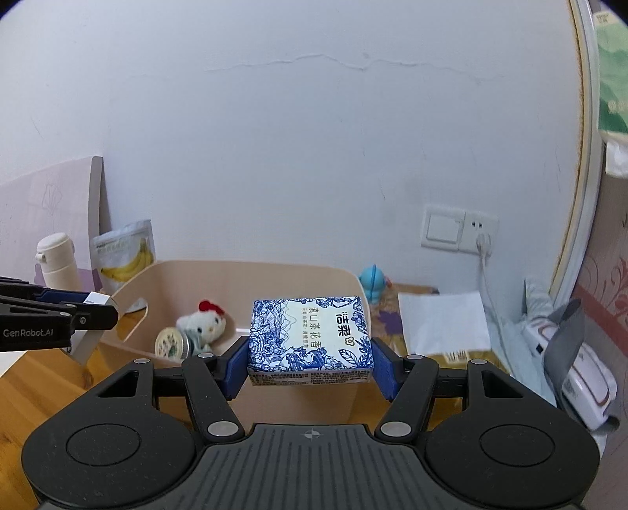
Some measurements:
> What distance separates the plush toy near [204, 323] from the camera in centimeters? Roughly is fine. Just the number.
38
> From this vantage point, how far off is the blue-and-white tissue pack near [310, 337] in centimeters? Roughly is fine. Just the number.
13
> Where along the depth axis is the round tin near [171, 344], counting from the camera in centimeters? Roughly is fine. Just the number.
32
